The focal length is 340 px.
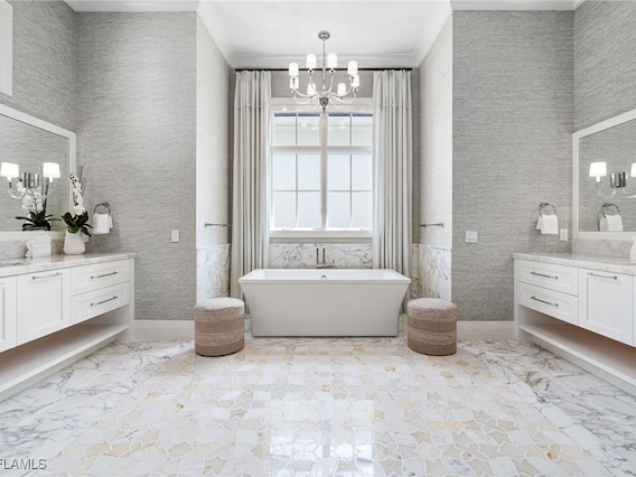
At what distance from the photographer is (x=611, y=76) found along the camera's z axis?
278 cm

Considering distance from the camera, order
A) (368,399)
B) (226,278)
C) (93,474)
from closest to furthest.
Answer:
(93,474) < (368,399) < (226,278)

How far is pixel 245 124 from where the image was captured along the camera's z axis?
4179mm

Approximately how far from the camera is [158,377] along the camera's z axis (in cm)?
246

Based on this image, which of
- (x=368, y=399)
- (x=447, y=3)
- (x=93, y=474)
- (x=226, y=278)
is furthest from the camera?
(x=226, y=278)

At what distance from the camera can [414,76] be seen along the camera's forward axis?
4.21 metres

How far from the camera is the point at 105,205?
3.27 metres

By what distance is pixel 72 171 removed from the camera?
3256mm

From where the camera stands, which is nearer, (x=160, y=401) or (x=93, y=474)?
(x=93, y=474)

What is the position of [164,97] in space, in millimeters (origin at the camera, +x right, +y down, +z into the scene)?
(-1455, -1331, 3251)

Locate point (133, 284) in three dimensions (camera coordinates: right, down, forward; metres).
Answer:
(-1.76, 0.45, 3.29)

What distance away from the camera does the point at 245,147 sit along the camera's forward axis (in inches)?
165

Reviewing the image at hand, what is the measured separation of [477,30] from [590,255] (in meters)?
2.31

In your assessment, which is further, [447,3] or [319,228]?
[319,228]

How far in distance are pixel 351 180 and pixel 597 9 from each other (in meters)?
2.83

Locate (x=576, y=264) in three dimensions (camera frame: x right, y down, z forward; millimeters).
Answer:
(1915, 196, 2458)

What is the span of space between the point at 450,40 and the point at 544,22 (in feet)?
2.94

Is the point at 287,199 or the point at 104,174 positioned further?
the point at 287,199

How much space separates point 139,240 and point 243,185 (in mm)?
1368

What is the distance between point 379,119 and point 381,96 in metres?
0.29

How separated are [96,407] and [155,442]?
0.63 metres

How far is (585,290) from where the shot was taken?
239 centimetres

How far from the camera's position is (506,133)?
319cm
